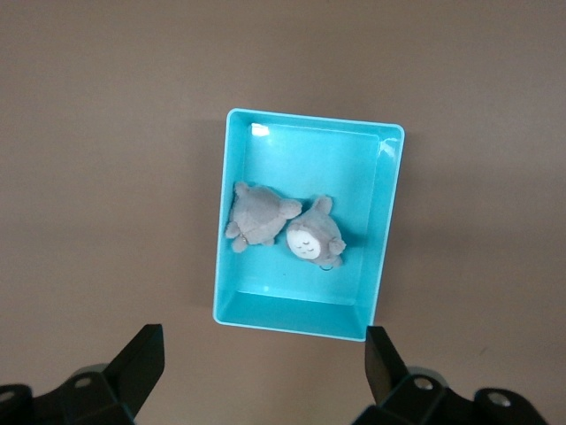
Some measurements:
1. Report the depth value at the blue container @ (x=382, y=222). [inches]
19.9
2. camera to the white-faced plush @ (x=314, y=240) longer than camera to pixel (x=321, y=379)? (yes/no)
No.
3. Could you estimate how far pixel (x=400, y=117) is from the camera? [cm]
55.4
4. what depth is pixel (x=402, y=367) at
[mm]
117
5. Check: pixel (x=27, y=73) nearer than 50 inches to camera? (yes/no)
Yes.
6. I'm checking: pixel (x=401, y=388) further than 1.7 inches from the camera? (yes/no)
Yes.
